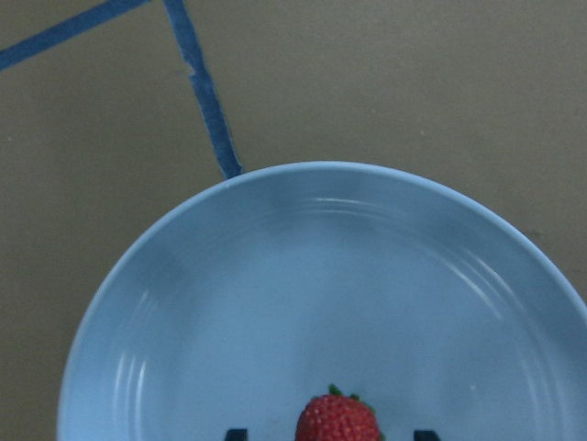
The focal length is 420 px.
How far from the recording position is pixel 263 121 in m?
0.186

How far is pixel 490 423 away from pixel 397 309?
0.054 m

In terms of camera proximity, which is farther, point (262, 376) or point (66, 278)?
point (66, 278)

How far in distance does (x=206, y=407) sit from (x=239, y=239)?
7.1cm

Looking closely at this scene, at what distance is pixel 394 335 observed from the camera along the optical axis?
167 millimetres

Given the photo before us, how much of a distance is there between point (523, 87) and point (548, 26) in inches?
1.09

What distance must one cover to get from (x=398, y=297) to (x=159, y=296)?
0.316ft

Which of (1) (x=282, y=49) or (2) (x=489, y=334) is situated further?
(1) (x=282, y=49)

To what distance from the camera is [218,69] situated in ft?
0.626

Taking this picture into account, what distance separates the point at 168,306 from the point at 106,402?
0.044 metres

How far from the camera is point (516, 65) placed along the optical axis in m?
0.173

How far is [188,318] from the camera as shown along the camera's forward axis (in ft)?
0.579

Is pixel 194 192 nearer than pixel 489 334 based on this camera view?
No

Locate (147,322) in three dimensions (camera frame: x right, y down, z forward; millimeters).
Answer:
(-60, 42, 172)

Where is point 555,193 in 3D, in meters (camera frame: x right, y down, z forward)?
(0.103, -0.010, 0.167)

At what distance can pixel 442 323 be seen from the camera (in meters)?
0.165

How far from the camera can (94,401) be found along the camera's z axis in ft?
0.545

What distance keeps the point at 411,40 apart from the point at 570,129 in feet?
0.241

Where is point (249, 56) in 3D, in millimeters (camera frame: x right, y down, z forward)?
(-20, -72, 189)

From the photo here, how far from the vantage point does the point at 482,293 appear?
0.163 metres

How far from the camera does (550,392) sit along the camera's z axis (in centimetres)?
15.4
